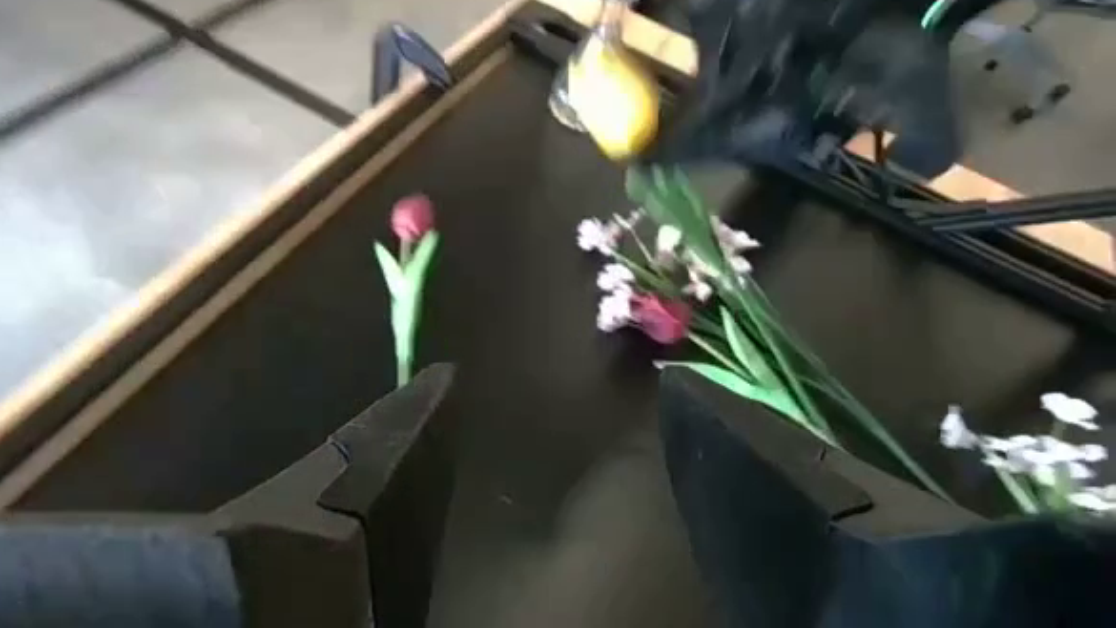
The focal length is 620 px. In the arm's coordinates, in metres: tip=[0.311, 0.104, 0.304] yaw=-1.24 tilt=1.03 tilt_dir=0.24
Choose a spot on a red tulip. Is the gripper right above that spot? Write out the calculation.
Red tulip: pixel (411, 224)
Spot straight below the gripper: below the picture
Error right in the picture ≈ -0.050 m
Error up in the picture ≈ 0.304 m
Picture right, in the arm's axes = (cos(yaw), sin(yaw)) = (cos(-1.24), sin(-1.24)) = (0.325, -0.946)
Picture up, in the arm's axes = (-sin(yaw), cos(yaw)) = (0.946, 0.325)
Move = error right × picture right + error up × picture up = -0.050 × (0.325, -0.946) + 0.304 × (0.946, 0.325) = (0.271, 0.146) m
Goal = tip + move = (0.311, 0.104) + (0.271, 0.146) = (0.582, 0.250) m
Length of the move = √(0.271² + 0.146²) = 0.308 m
Lined up (within 0.02 m)? 0.308 ≥ 0.02, so no
